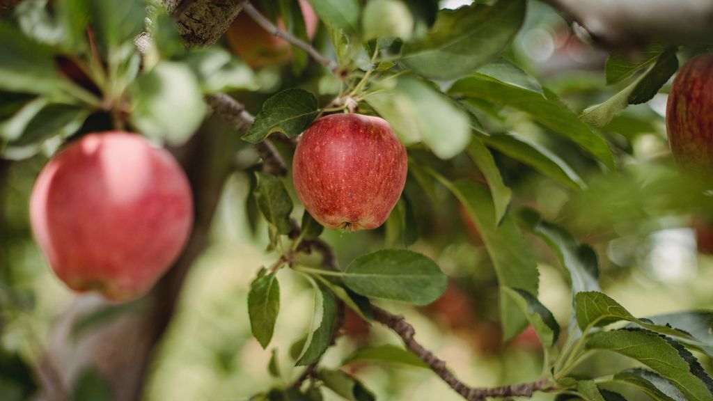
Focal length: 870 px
nearer of the spot at pixel 642,6 and the spot at pixel 501,231:
The spot at pixel 642,6.
the red apple at 111,213 vs the spot at pixel 455,26 farther:
The red apple at 111,213.
the spot at pixel 73,160 distance from viewpoint:
0.392m.
the red apple at 111,213 to the spot at pixel 501,231 dist:
0.178m.
